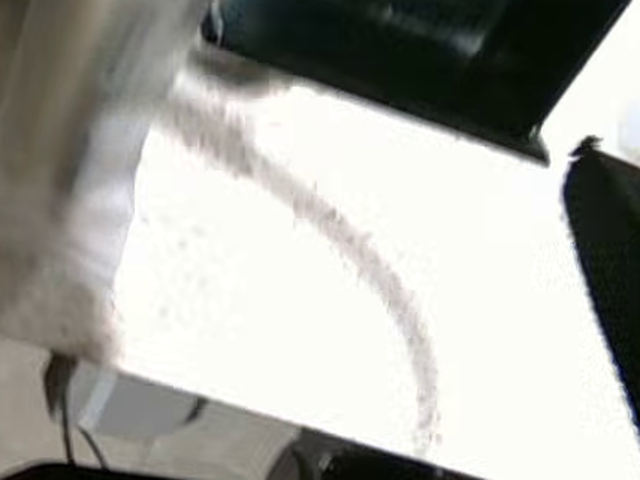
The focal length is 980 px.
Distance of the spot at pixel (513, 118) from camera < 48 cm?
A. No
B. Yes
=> B
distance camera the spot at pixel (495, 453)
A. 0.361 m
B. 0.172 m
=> A
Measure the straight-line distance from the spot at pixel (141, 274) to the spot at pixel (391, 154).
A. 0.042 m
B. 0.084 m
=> B
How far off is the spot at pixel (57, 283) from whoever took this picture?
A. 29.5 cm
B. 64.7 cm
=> A
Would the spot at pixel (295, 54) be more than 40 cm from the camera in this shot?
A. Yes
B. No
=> B
